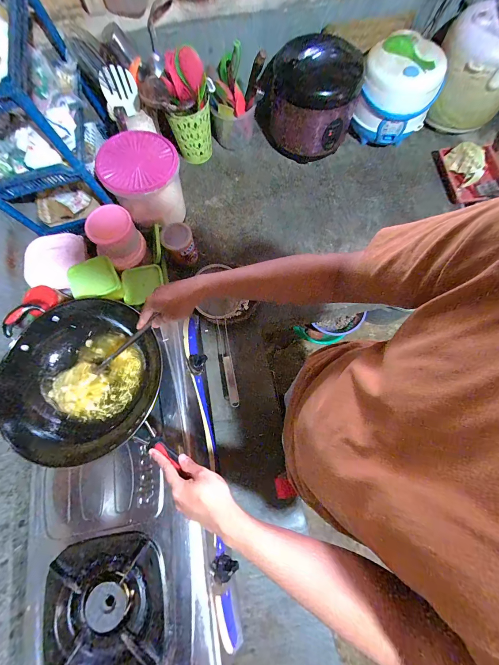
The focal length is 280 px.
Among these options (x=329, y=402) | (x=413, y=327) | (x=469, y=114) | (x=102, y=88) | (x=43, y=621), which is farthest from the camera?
(x=469, y=114)

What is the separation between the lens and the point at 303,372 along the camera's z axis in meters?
0.607

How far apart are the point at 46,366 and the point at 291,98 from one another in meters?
0.980

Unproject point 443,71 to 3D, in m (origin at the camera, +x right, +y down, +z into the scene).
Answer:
(0.536, -0.725, 0.764)

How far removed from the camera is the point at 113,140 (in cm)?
72.1

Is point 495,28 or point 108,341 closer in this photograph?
point 108,341

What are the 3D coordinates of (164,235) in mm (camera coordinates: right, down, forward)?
(-225, -259, 741)

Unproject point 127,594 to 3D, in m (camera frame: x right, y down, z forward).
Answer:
(-0.227, 0.485, 0.549)

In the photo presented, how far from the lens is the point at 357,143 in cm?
92.3

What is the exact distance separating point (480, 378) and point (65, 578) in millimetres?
724

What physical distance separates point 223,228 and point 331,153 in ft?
1.495

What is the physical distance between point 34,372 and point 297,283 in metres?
0.559

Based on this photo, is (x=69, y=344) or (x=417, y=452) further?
(x=69, y=344)

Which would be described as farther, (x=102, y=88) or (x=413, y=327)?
(x=102, y=88)

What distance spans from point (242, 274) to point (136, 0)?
0.813 meters

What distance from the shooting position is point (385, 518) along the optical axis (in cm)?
27.8

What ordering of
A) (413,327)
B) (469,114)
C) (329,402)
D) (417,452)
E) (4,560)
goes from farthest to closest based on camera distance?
(469,114) → (4,560) → (329,402) → (413,327) → (417,452)

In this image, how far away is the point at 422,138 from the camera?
2.959 feet

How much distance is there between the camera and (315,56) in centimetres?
70.9

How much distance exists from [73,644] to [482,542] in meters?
0.683

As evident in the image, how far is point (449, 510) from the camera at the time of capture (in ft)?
0.743

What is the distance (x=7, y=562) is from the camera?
1.869 feet

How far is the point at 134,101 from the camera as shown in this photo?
0.754m
